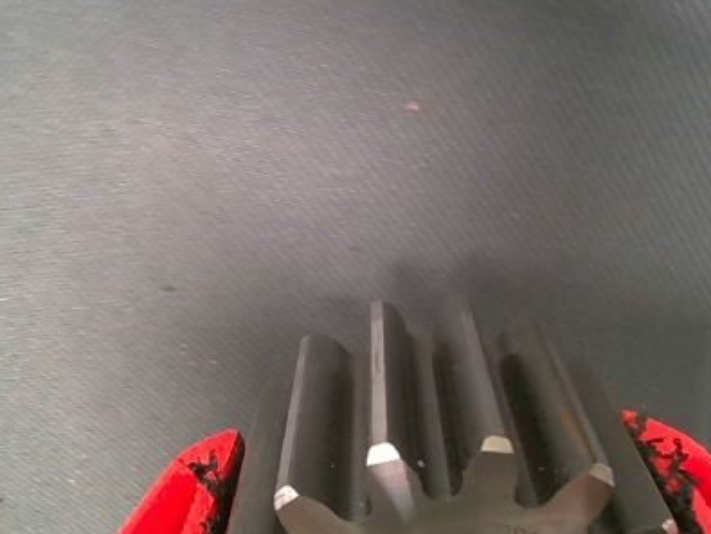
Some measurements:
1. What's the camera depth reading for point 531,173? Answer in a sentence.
The camera sees point 531,173 at a depth of 99 mm.
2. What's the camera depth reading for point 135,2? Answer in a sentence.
The camera sees point 135,2 at a depth of 84 mm.
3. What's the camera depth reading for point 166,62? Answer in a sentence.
The camera sees point 166,62 at a depth of 87 mm.
